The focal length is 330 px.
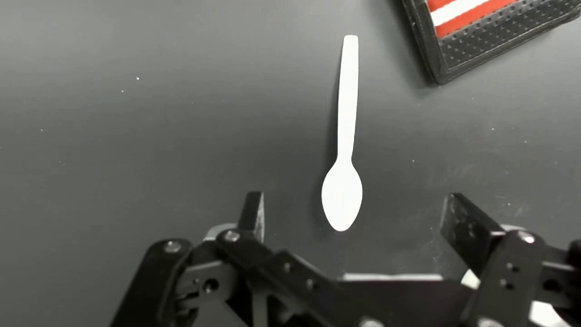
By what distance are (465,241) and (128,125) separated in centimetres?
23.9

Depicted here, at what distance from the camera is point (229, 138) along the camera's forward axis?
0.261m

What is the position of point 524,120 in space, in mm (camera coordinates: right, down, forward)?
(184, -36, 265)

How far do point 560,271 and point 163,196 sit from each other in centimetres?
25.1

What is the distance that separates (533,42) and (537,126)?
0.065 meters

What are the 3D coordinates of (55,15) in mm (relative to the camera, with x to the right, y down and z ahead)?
(-168, -107, 237)

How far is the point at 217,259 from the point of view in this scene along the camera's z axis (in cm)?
11.2

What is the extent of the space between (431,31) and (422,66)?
0.097ft

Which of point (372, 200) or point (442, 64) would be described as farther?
point (372, 200)

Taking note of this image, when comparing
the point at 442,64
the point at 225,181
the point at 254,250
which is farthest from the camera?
the point at 225,181

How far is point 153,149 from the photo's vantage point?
26.1 cm

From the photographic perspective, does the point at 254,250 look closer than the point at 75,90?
Yes

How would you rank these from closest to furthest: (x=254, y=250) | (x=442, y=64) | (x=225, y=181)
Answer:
(x=254, y=250)
(x=442, y=64)
(x=225, y=181)

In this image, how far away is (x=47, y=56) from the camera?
24.3 cm

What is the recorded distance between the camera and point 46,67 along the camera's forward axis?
0.803 ft

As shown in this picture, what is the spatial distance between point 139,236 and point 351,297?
247mm

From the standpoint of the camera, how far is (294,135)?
262mm

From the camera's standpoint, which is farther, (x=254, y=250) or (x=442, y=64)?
(x=442, y=64)

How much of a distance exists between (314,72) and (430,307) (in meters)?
0.198

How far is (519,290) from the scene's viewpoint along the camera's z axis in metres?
0.083

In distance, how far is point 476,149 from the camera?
26.9 centimetres

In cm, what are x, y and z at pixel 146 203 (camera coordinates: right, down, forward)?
(-11.9, 3.2, 27.2)

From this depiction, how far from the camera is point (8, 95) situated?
0.816 feet
